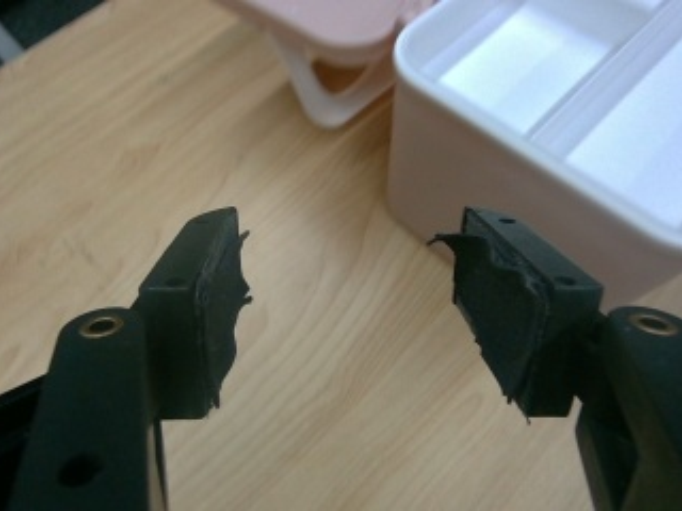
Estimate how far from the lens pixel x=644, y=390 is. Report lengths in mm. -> It's 61 mm away.
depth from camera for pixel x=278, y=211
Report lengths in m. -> Somewhere near 0.323 m.
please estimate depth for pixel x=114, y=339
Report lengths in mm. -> It's 69 mm away.
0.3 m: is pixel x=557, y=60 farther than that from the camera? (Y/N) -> N.
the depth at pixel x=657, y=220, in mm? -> Roughly 168 mm from the viewpoint.
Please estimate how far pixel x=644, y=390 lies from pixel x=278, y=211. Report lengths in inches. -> Roughly 11.0 in in a straight line.
